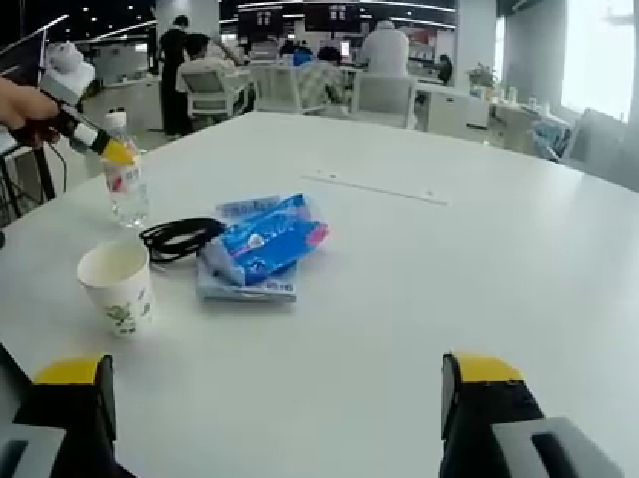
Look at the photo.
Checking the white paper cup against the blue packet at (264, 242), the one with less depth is the white paper cup.
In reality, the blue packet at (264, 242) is 7 cm wide.
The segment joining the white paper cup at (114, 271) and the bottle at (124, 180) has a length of 19 cm.
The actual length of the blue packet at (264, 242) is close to 13 cm.
